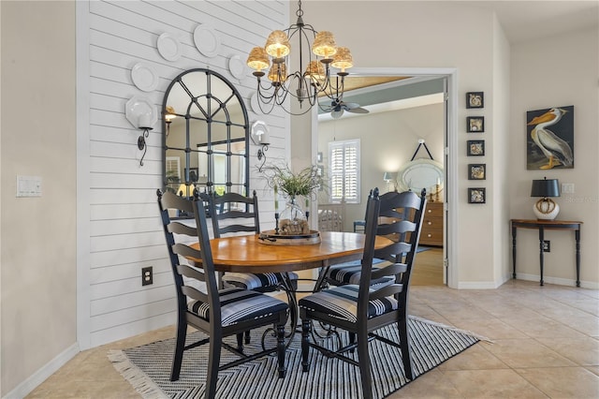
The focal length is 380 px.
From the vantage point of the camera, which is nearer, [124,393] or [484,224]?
[124,393]

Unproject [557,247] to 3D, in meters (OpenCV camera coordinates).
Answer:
(2.92, 0.55, 4.34)

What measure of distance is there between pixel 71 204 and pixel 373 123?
6.95m

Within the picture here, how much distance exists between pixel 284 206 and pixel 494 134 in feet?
7.72

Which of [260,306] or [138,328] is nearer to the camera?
[260,306]

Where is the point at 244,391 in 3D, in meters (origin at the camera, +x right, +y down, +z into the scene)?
(-0.28, 0.98, 1.97)

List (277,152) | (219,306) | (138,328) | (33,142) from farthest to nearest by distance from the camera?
(277,152) > (138,328) > (33,142) > (219,306)

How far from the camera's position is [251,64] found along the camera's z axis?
8.16 ft

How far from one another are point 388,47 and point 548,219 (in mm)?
2578

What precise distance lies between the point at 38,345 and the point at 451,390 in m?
2.22

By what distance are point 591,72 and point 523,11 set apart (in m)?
1.05

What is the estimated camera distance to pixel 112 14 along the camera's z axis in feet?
8.73

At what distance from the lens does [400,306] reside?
2035mm

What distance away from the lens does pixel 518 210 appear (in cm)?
457

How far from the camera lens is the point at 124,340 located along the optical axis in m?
2.70

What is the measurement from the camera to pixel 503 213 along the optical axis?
434 centimetres

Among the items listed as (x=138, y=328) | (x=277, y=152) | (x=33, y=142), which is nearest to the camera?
(x=33, y=142)

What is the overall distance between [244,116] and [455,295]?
8.79 feet

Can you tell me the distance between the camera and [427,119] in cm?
769

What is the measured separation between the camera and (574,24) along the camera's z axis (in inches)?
161

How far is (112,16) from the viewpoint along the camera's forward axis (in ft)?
8.73

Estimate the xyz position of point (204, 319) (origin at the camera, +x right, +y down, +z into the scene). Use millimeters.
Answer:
(-463, 586, 1868)
